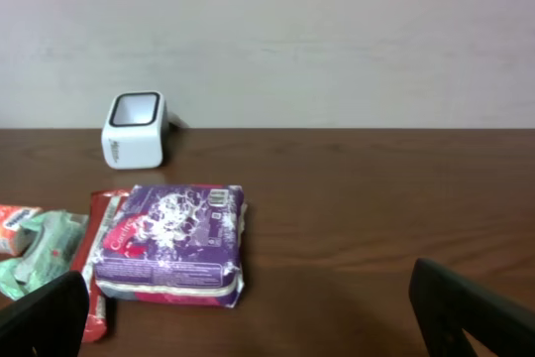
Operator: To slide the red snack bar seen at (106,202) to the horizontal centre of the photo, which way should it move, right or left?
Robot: right
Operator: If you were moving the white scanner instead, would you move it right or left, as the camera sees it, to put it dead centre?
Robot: right
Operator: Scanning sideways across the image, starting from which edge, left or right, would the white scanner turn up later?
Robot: right
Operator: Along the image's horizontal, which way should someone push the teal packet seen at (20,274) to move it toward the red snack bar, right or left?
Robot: right
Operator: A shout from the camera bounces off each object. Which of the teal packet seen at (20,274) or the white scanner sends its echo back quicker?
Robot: the teal packet
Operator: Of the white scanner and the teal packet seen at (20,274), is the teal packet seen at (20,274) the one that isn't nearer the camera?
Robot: no
